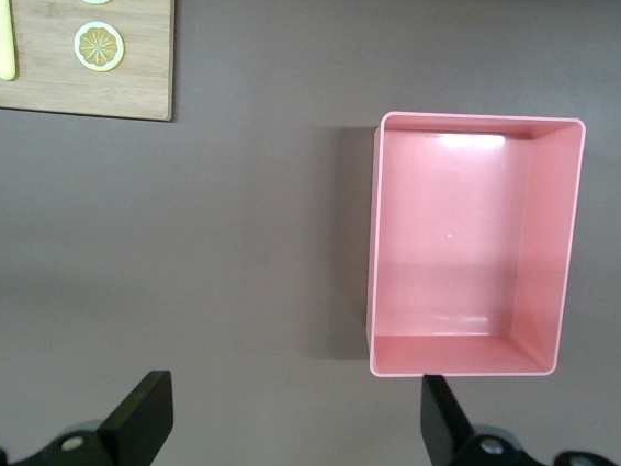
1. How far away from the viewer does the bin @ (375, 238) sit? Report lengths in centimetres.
50.9 cm.
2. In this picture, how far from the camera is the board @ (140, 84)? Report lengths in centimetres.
54.5 cm.
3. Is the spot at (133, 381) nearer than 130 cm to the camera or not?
Yes.
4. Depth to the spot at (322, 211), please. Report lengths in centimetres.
58.8 cm.
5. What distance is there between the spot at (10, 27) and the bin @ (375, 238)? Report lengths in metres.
0.513 m.
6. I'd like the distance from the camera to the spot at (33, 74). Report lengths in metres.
0.540 m.
